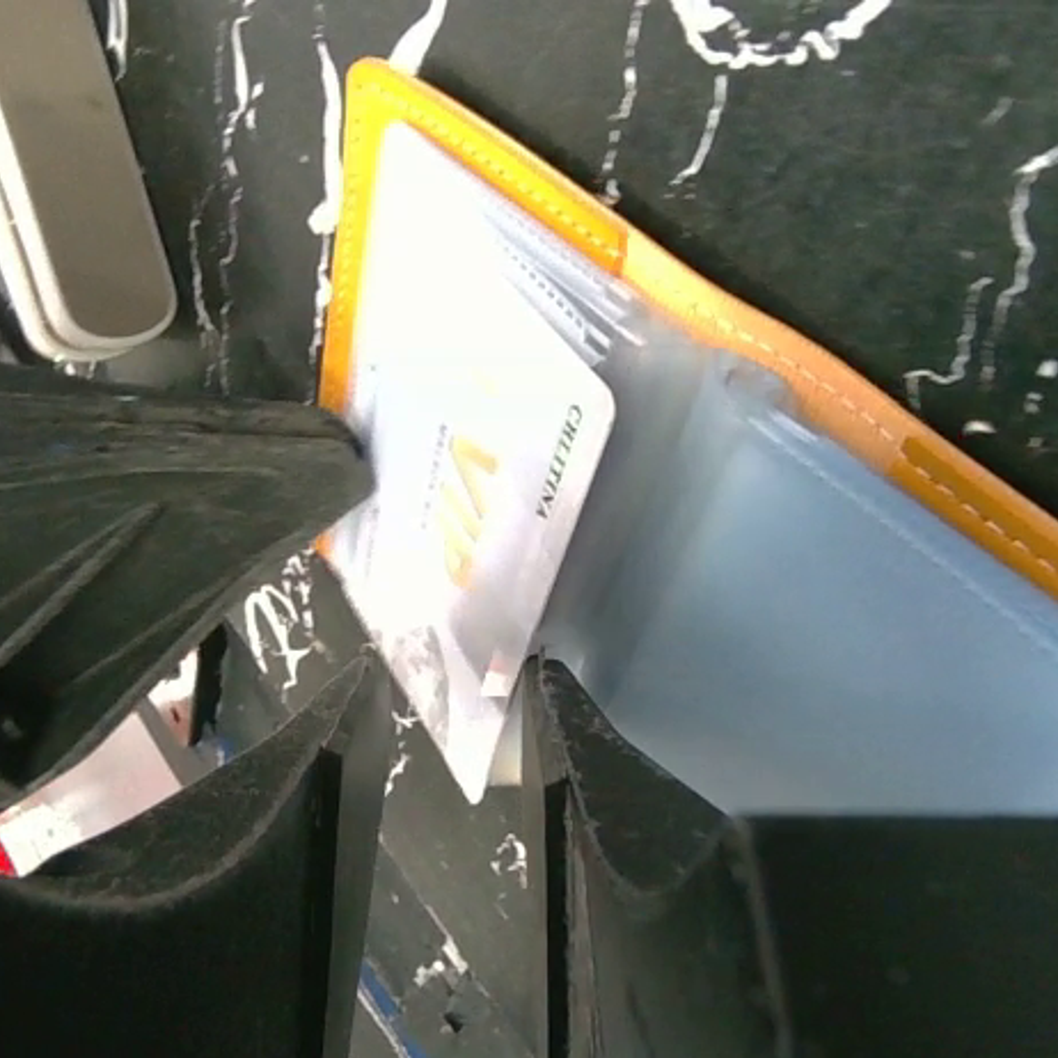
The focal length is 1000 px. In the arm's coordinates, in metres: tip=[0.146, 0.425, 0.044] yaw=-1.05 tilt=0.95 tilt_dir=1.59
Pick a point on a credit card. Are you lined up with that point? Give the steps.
Credit card: pixel (482, 539)
Where the gripper would land, going straight down: (486, 660)
Error right in the image ~ -0.002 m
Error up in the image ~ 0.020 m
Image right, in the arm's axes = (cos(yaw), sin(yaw)) = (cos(-1.05), sin(-1.05)) = (0.498, -0.867)
Image up, in the arm's axes = (-sin(yaw), cos(yaw)) = (0.867, 0.498)
Move = error right * image right + error up * image up = -0.002 * (0.498, -0.867) + 0.020 * (0.867, 0.498) = (0.016, 0.012) m
New position = tip + move = (0.146, 0.425) + (0.016, 0.012) = (0.162, 0.437) m
Length of the move = sqrt(0.016**2 + 0.012**2) = 0.02000 m
Lined up (within 0.02 m)? 0.02000 >= 0.02, so no
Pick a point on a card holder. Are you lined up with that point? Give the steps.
Card holder: pixel (949, 621)
Where the gripper would land, going straight down: (486, 660)
Error right in the image ~ 0.064 m
Error up in the image ~ 0.033 m
Image right, in the arm's axes = (cos(yaw), sin(yaw)) = (cos(-1.05), sin(-1.05)) = (0.498, -0.867)
Image up, in the arm's axes = (-sin(yaw), cos(yaw)) = (0.867, 0.498)
Move = error right * image right + error up * image up = 0.064 * (0.498, -0.867) + 0.033 * (0.867, 0.498) = (0.060, -0.039) m
New position = tip + move = (0.146, 0.425) + (0.060, -0.039) = (0.206, 0.386) m
Length of the move = sqrt(0.060**2 + (-0.039)**2) = 0.072 m
Lined up (within 0.02 m)? 0.072 >= 0.02, so no
